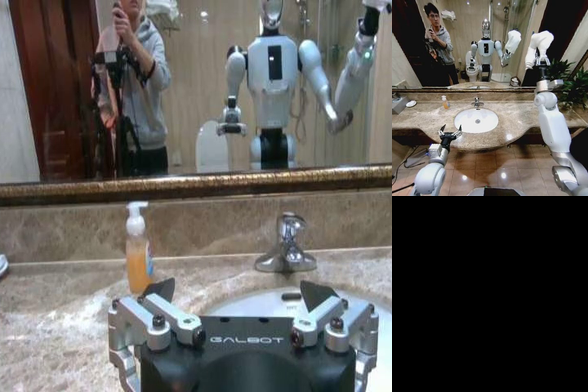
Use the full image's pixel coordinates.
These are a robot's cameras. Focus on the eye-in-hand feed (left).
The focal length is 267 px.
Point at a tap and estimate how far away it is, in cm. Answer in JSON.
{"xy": [286, 246], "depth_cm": 49.9}
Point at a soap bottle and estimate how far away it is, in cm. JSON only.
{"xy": [138, 254], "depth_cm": 50.2}
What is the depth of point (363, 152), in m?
1.848
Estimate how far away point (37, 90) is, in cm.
106.6
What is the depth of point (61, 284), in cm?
53.6
